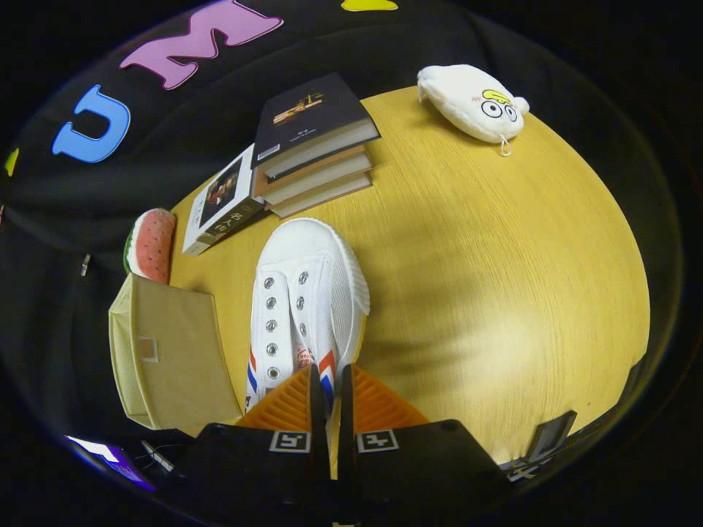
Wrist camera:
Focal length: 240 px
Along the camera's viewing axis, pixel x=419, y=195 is 12 in out.
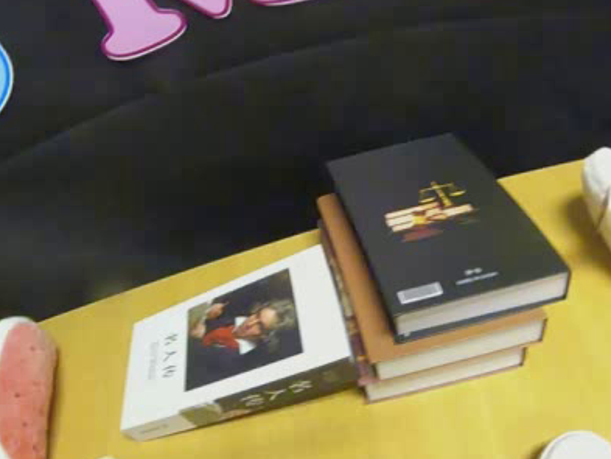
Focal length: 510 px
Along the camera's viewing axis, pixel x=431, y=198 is 23 in out.
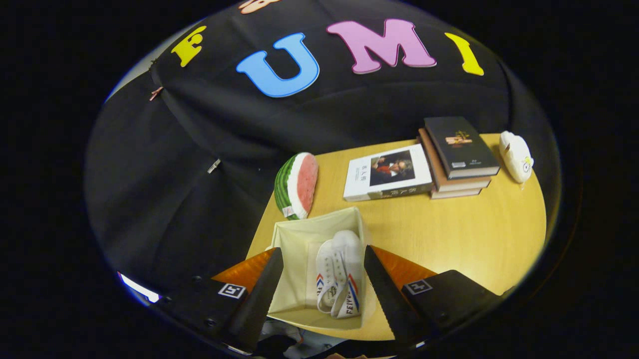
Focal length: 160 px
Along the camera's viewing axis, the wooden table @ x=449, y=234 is 13 in out.
